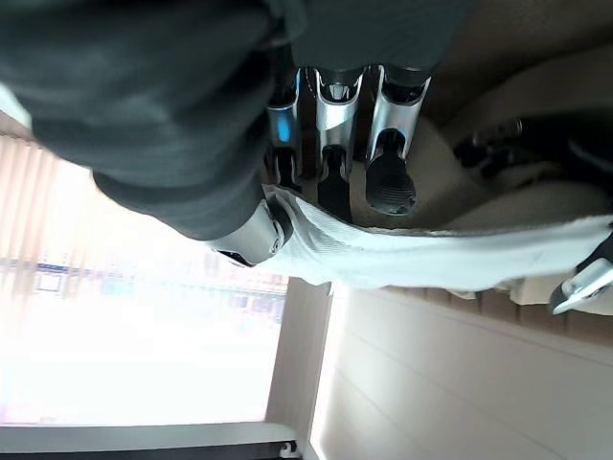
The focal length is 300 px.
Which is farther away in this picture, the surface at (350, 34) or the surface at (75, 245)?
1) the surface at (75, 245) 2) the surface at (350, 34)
1
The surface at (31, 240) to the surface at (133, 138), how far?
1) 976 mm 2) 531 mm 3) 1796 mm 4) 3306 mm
3
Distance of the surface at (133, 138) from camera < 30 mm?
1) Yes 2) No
2
